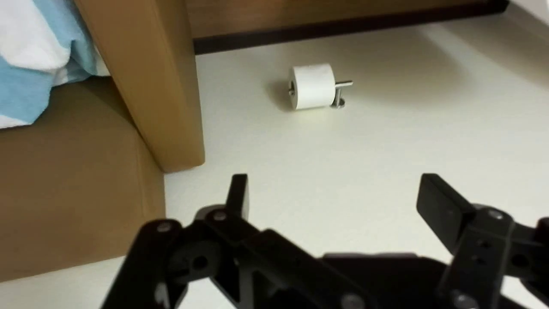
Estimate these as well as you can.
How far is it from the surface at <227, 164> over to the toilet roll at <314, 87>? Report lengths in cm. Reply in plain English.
30.1 cm
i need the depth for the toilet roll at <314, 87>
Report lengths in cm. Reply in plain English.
Depth: 82.0 cm.
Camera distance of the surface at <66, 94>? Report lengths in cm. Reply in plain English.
61.7 cm.
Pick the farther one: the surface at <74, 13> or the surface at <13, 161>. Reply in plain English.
That would be the surface at <13, 161>.
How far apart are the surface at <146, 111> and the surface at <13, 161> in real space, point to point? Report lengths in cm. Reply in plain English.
Just about 23.6 cm.
